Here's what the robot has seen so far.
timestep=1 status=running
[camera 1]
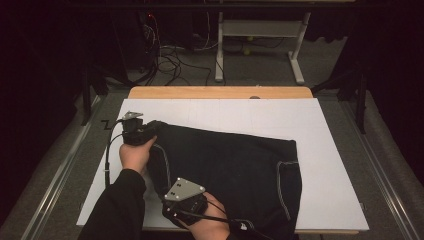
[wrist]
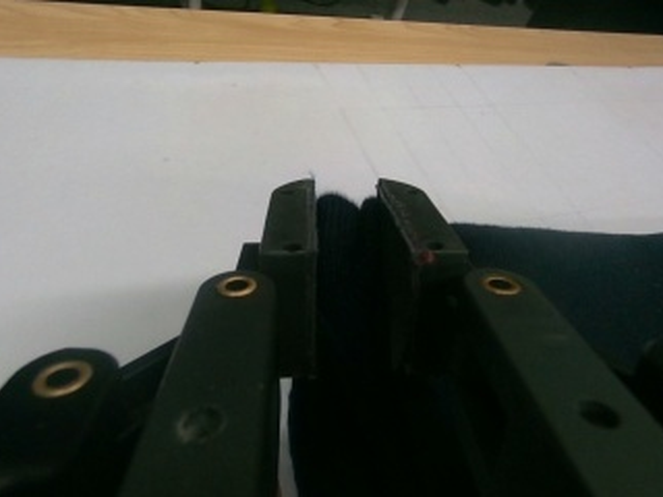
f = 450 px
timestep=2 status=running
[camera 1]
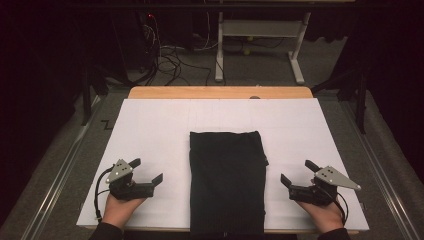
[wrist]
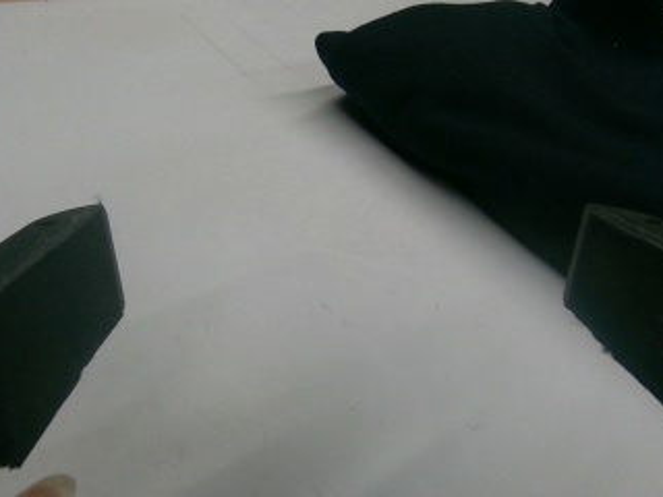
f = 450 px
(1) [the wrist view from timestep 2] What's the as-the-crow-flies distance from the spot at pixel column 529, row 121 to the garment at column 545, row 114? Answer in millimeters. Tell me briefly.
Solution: roughly 11 mm
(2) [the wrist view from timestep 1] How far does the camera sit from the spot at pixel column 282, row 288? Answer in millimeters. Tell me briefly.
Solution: Approximately 83 mm.
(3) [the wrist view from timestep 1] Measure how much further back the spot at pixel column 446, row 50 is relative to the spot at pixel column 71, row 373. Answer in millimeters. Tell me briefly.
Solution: About 340 mm further away.
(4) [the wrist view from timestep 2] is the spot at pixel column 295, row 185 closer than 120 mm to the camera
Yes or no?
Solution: no
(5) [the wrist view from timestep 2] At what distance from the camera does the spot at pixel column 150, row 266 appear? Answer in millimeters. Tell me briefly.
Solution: 164 mm, roughly.
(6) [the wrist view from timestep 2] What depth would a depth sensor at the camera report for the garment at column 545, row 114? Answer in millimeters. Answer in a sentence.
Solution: I'd say 226 mm.
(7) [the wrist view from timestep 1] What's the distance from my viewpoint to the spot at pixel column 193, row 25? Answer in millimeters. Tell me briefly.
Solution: 327 mm.
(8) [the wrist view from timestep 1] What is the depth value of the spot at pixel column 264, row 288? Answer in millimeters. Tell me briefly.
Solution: Roughly 75 mm.
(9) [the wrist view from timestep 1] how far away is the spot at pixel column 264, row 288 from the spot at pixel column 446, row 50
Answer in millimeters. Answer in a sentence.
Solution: The distance is about 389 mm.
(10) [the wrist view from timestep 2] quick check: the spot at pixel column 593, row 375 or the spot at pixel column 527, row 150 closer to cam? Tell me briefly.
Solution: The spot at pixel column 593, row 375, I think.
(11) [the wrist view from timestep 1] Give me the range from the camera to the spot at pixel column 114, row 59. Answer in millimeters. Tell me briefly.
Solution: 281 mm from the camera.
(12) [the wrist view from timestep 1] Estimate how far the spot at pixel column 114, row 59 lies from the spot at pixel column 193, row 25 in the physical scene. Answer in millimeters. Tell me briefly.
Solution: Roughly 73 mm.
